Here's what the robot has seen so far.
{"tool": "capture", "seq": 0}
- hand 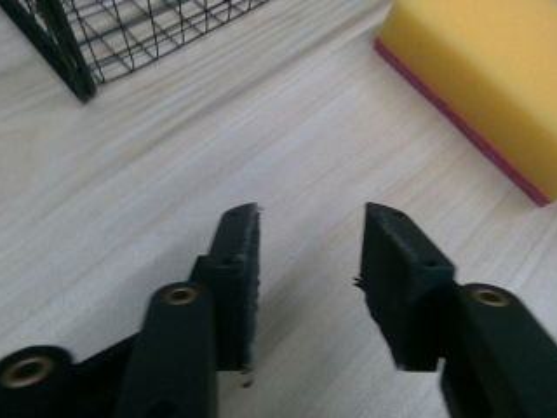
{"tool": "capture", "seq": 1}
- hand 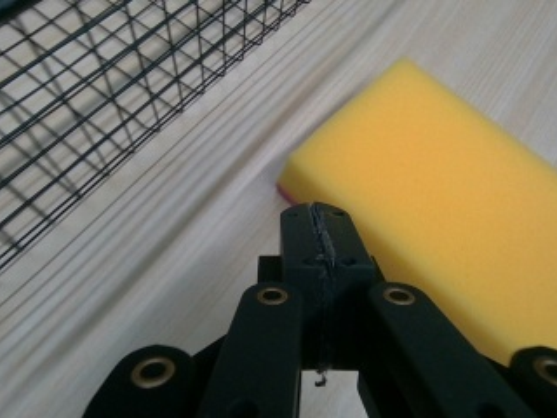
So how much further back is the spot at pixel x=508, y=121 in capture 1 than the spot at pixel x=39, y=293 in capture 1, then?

roughly 6 centimeters

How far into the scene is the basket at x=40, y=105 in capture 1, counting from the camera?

roughly 15 centimeters

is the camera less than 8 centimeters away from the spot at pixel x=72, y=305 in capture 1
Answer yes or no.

no

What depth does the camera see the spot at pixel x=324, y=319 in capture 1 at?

roughly 8 centimeters

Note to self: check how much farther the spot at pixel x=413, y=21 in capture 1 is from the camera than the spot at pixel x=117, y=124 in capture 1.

roughly 5 centimeters

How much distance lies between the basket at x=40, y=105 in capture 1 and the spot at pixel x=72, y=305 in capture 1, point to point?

roughly 8 centimeters

